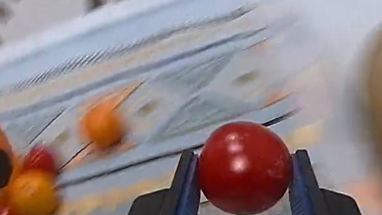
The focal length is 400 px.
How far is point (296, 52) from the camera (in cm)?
39.6
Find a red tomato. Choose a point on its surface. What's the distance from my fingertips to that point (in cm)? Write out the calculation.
Where the fingertips would meet: pixel (244, 173), depth ≈ 12.9 cm
Red tomato: pixel (244, 166), depth ≈ 11.0 cm
Ahead = object depth − fingertip depth = 11.0 − 12.9 = -1.9 cm
Right of the fingertips ≈ 0.0 cm
Down from the fingertips ≈ -0.7 cm
Distance = √(ahead² + right² + down²) = √((-1.9)² + 0.0² + (-0.7)²) = 2.0 cm
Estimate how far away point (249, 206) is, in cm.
11.4
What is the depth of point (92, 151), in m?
0.364
